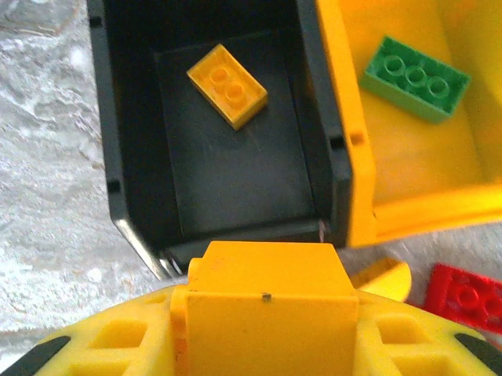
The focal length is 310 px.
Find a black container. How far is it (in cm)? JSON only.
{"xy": [192, 182], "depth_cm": 22.8}
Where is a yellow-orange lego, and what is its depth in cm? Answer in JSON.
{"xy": [222, 80], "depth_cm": 21.3}
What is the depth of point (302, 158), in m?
0.225
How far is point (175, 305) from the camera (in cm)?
6.8
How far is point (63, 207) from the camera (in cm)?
23.5
